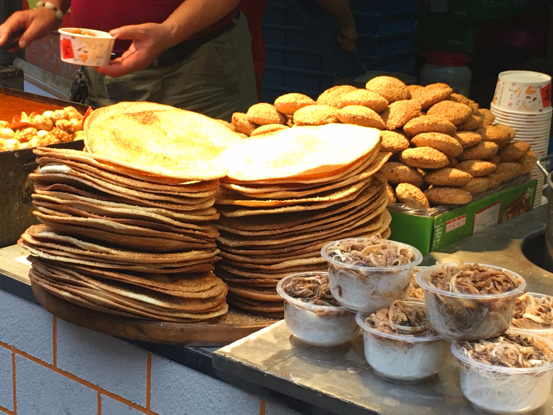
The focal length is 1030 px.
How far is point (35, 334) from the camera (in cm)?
165.4
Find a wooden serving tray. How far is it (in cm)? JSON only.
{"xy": [152, 328], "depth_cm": 144.1}
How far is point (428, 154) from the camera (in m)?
1.693
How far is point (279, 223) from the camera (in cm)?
147.9
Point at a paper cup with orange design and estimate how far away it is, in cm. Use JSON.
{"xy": [86, 46], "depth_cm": 185.3}
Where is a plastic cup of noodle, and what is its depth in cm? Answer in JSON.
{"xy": [468, 308], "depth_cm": 122.5}
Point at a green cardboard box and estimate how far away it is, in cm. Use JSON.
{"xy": [462, 218], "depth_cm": 178.9}
